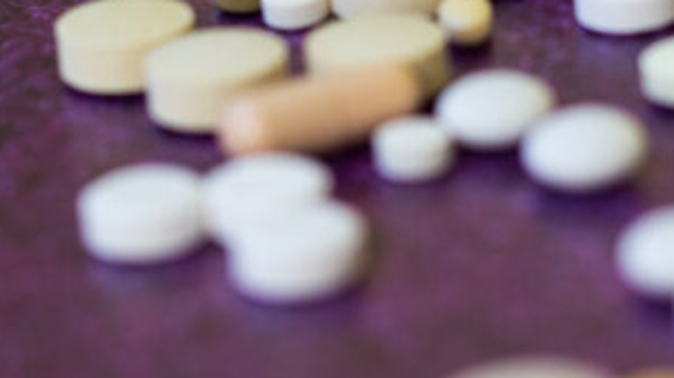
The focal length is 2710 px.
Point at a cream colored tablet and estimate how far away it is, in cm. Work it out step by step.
Location: (210, 74)
Endpoints: (147, 101), (283, 41)
Size in pixels = sqrt((283 - 147)^2 + (101 - 41)^2) = 149 px
Physical size ≈ 1.2 cm
Distance from the camera = focal length * physical size / size in pixels = 2710 * 1.2 / 149 = 21.8 cm
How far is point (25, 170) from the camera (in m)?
0.22
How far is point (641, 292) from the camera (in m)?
0.20
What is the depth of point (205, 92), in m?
0.22
